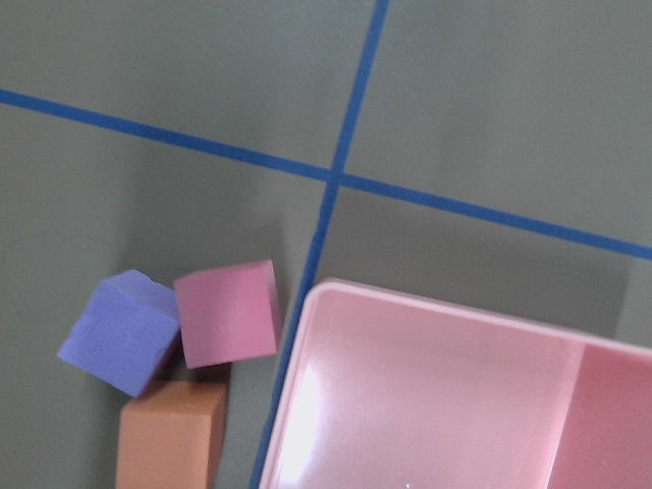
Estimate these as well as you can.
**Question:** Where along the depth axis is the spot at pixel x=548, y=73, counting from the camera?
**Answer:** 37.2 centimetres

**Question:** Where along the depth axis is the spot at pixel x=611, y=276, counting from the camera?
**Answer:** 38.4 centimetres

**Question:** Where along the depth axis is the spot at pixel x=457, y=299, counting from the camera?
**Answer:** 37.9 centimetres

**Question:** Where along the depth axis is the spot at pixel x=96, y=437, counting from the camera?
**Answer:** 37.2 centimetres

